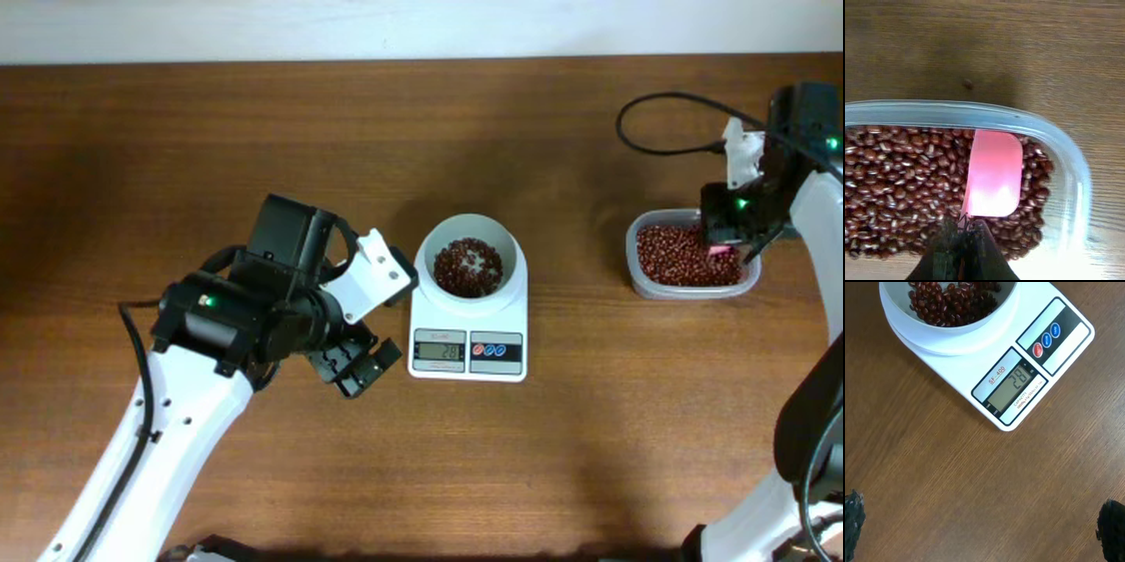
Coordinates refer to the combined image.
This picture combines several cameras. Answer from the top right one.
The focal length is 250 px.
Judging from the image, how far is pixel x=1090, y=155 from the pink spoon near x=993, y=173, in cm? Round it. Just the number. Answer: 12
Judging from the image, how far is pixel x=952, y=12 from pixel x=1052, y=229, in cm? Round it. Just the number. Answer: 16
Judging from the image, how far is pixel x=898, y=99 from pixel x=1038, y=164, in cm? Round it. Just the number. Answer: 11
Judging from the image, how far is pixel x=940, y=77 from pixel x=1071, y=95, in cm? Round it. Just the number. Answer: 10
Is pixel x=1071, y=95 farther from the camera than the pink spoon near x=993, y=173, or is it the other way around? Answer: pixel x=1071, y=95
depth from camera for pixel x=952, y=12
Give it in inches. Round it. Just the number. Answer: 7
